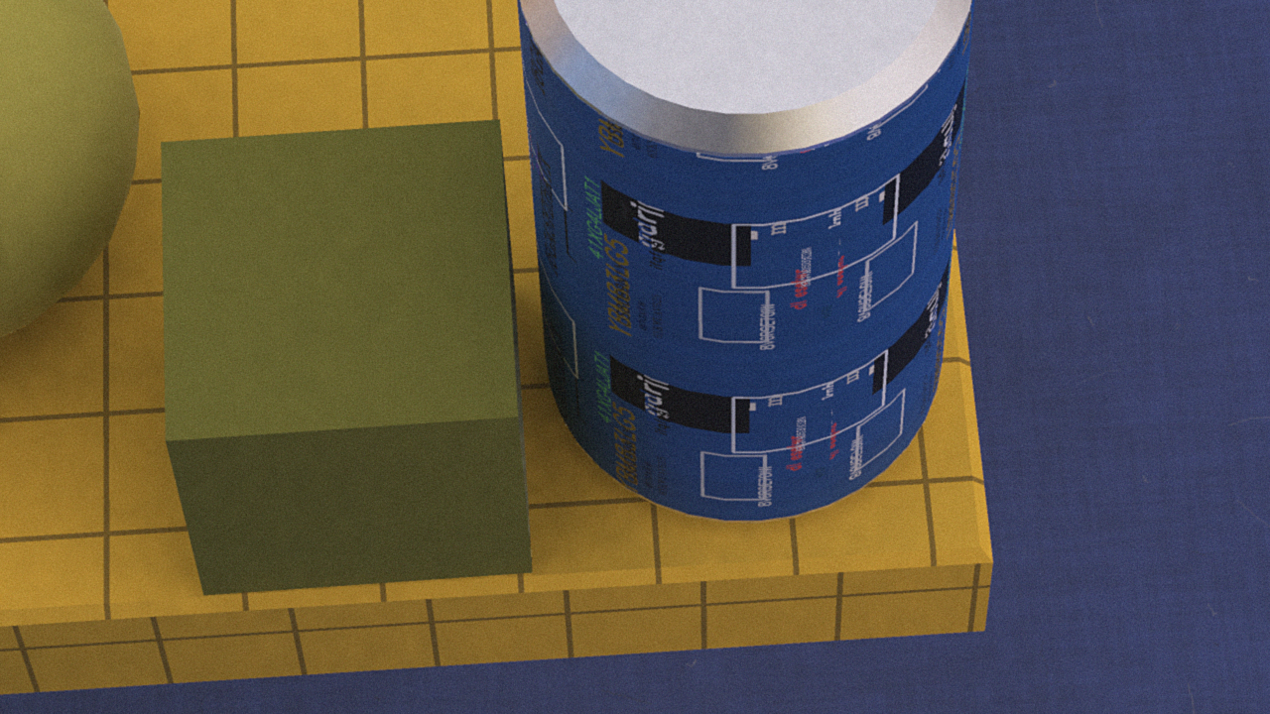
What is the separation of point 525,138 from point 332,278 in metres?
0.08

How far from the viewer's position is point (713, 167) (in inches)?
23.51

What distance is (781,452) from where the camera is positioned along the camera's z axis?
2.206 feet

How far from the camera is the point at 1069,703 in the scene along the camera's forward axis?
54.68 inches

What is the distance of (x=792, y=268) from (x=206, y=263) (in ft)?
0.32

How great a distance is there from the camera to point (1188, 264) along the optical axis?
146.9 cm

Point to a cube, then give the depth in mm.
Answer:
(343, 357), 653 mm

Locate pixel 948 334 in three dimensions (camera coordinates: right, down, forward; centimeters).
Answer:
(5.3, -0.4, 71.4)

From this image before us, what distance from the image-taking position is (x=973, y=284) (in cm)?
146.6

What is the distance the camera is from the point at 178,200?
2.188ft

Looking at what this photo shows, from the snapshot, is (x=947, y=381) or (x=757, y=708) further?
(x=757, y=708)

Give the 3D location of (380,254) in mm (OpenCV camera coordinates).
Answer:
(-40, -16, 662)

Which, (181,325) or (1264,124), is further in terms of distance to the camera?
(1264,124)

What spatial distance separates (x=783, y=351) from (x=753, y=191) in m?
0.05

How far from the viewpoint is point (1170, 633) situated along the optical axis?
140.0 cm

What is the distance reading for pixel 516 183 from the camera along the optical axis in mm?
730

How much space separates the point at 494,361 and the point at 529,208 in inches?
3.16

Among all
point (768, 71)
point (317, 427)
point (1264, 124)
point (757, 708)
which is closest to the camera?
point (768, 71)
